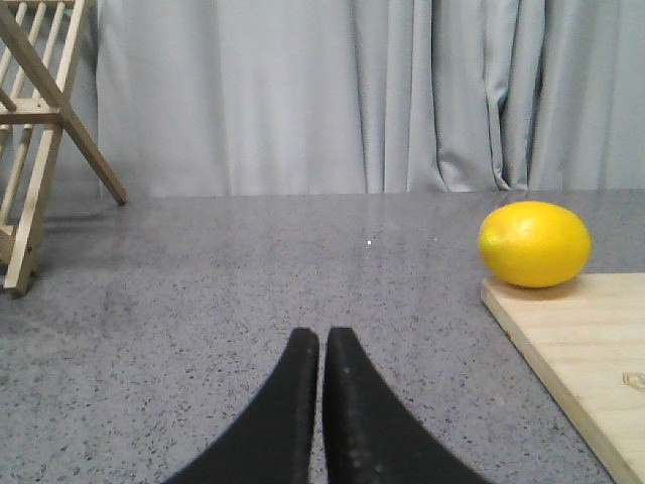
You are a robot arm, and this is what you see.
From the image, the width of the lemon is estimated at 79 mm.
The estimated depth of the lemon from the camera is 342 mm.
